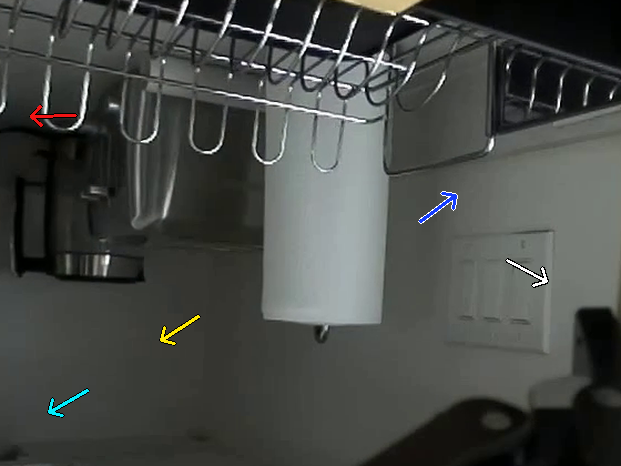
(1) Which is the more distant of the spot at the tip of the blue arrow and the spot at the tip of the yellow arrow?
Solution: the spot at the tip of the yellow arrow
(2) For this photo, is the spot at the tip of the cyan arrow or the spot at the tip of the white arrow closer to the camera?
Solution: the spot at the tip of the white arrow
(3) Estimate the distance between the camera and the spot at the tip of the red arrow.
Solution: about 1.41 meters
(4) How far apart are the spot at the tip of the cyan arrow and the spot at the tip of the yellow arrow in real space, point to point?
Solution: about 0.22 meters
